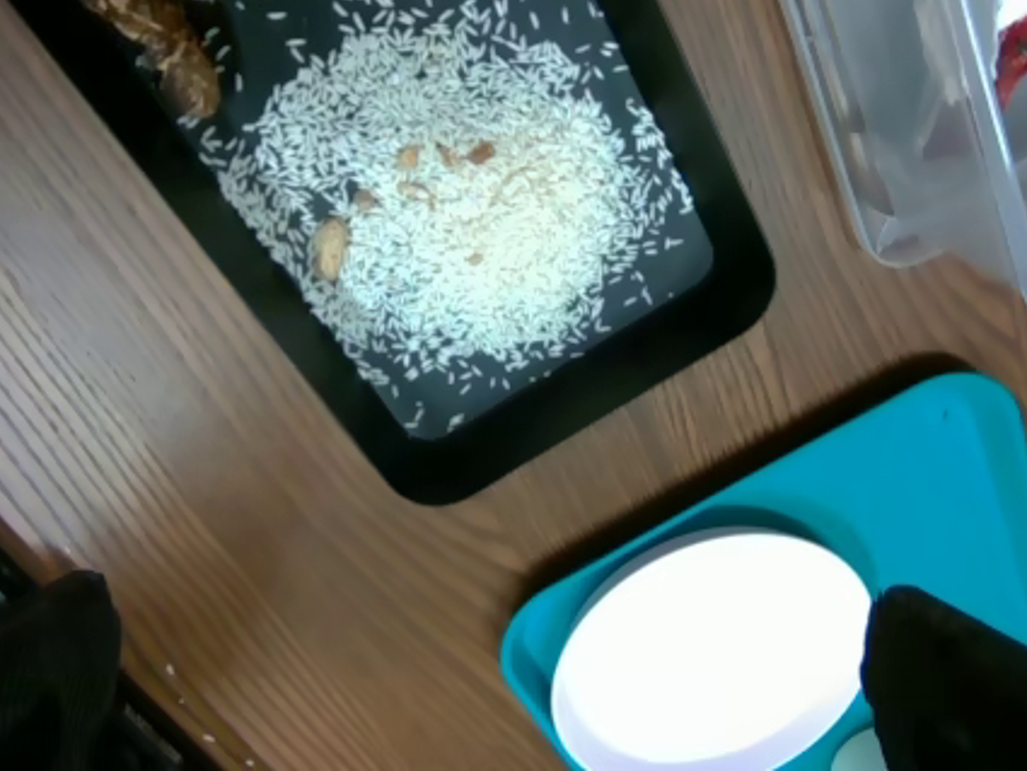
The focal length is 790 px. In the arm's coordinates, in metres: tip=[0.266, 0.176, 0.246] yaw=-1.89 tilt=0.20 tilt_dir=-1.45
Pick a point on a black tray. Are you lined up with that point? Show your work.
Black tray: pixel (436, 470)
Spot straight below the gripper: (387, 203)
Gap right in the picture: about 0.016 m
Gap up in the picture: about -0.126 m
Picture right, in the arm's axes = (cos(yaw), sin(yaw)) = (cos(-1.89), sin(-1.89)) = (-0.314, -0.949)
Picture up, in the arm's axes = (-sin(yaw), cos(yaw)) = (0.949, -0.314)
Move = gap right * picture right + gap up * picture up = 0.016 * (-0.314, -0.949) + (-0.126) * (0.949, -0.314) = (-0.125, 0.024) m
Target = tip + move = (0.266, 0.176) + (-0.125, 0.024) = (0.141, 0.200) m
Length of the move = sqrt((-0.125)^2 + 0.024^2) = 0.127 m
Lined up (within 0.02 m)? 0.127 >= 0.02, so no
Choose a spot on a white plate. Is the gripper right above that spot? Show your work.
White plate: pixel (704, 685)
Spot straight below the gripper: (387, 203)
Gap right in the picture: about 0.170 m
Gap up in the picture: about -0.288 m
Picture right, in the arm's axes = (cos(yaw), sin(yaw)) = (cos(-1.89), sin(-1.89)) = (-0.314, -0.949)
Picture up, in the arm's axes = (-sin(yaw), cos(yaw)) = (0.949, -0.314)
Move = gap right * picture right + gap up * picture up = 0.170 * (-0.314, -0.949) + (-0.288) * (0.949, -0.314) = (-0.327, -0.071) m
Target = tip + move = (0.266, 0.176) + (-0.327, -0.071) = (-0.061, 0.105) m
Length of the move = sqrt((-0.327)^2 + (-0.071)^2) = 0.335 m
Lined up (within 0.02 m)? 0.335 >= 0.02, so no
